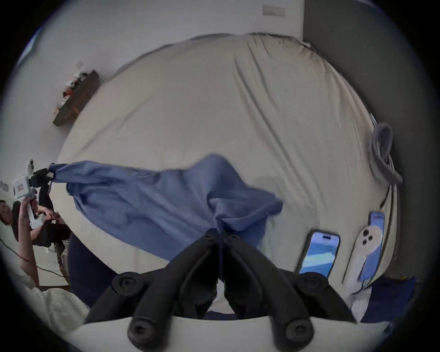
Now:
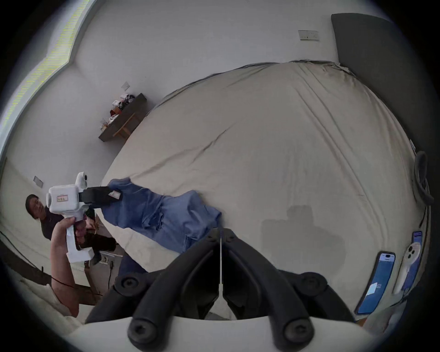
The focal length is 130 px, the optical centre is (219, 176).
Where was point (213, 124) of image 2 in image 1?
[141, 94]
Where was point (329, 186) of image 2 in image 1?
[236, 145]
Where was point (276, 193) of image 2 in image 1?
[173, 155]
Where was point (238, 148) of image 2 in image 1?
[152, 114]
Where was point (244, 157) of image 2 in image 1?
[154, 121]
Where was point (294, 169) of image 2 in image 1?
[197, 128]
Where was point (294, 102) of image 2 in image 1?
[226, 66]
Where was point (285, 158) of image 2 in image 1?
[192, 119]
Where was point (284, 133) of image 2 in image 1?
[200, 95]
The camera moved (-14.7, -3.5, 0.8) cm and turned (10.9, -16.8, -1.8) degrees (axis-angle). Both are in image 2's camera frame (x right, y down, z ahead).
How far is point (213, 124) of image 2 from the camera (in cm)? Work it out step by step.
Match in image 1: (141, 94)
Lens distortion: too large to triangulate
Depth ≈ 52.7 cm
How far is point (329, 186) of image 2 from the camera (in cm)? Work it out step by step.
Match in image 1: (236, 145)
Lens distortion: too large to triangulate
Depth ≈ 23.0 cm
